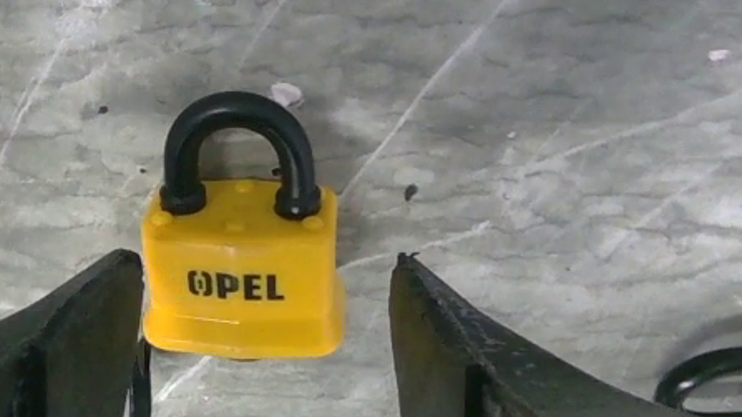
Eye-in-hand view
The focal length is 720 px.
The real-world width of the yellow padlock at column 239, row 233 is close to 4.4 centimeters.
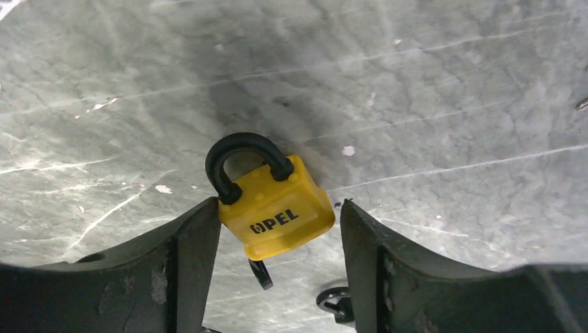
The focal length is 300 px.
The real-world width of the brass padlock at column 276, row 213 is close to 4.4 centimeters.
